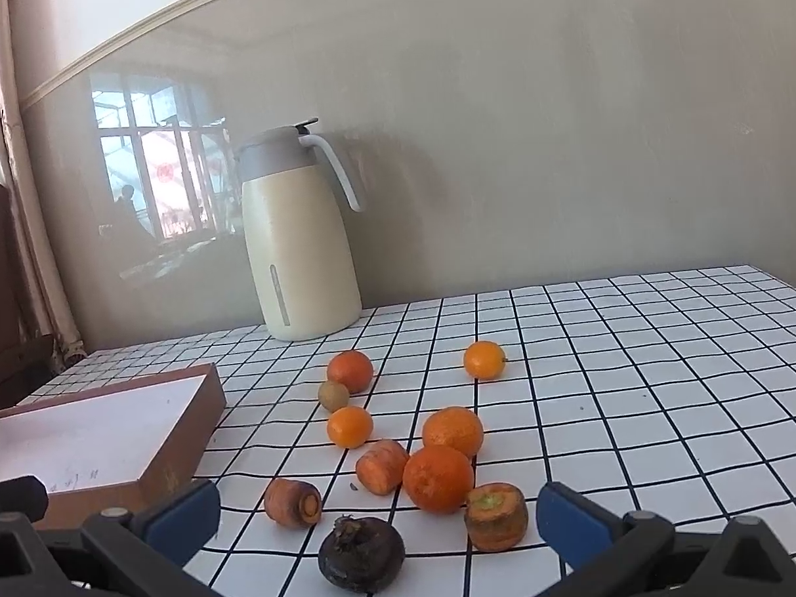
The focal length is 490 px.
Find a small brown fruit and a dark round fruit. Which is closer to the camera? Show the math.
Small brown fruit: at (291, 502), depth ≈ 27.2 cm
Dark round fruit: at (360, 555), depth ≈ 22.2 cm
Compare the depths: 22.2 < 27.2
Closer: dark round fruit
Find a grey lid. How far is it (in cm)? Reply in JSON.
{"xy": [277, 150], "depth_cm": 54.3}
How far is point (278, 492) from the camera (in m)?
0.276
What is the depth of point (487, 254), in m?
0.666
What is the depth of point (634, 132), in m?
0.552
